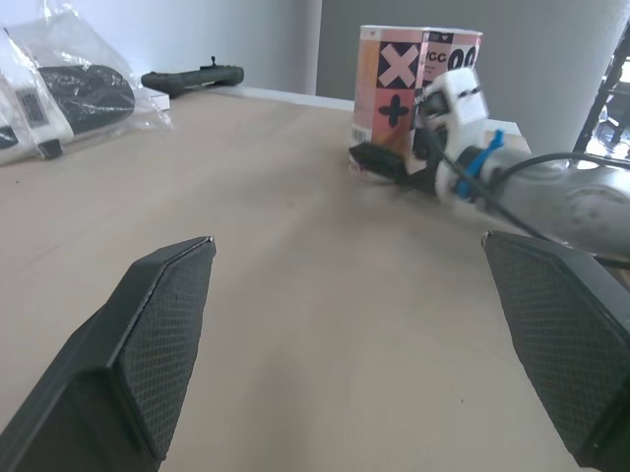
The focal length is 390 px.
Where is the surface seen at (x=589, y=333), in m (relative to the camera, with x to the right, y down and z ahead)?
(0.044, 0.017, 0.062)

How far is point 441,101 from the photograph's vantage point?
1.037 ft

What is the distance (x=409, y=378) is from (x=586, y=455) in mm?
132

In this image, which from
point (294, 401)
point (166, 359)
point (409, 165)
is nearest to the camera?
point (166, 359)

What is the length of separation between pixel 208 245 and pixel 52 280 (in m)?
0.19

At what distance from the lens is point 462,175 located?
310mm

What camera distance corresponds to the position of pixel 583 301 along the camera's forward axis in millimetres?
64

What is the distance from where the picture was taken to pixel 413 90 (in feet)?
1.20

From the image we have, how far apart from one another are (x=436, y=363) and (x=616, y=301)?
150 millimetres

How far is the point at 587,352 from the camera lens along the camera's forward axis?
0.06 metres

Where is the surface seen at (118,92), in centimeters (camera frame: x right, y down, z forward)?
(-25.0, -17.5, 47.8)

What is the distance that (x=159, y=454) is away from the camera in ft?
0.22

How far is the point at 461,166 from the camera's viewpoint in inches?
12.31

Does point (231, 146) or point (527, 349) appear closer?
point (527, 349)

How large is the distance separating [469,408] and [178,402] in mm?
150

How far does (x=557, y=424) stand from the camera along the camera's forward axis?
2.76 inches

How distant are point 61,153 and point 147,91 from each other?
0.490 ft

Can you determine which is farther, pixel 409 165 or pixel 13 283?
pixel 409 165

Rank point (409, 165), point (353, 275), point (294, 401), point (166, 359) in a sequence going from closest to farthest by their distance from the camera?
point (166, 359) < point (294, 401) < point (353, 275) < point (409, 165)

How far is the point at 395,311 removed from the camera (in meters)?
0.23

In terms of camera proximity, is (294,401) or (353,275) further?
(353,275)

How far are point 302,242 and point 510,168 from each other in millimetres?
167

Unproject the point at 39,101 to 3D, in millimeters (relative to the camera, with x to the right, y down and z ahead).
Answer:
(-287, -135, 392)
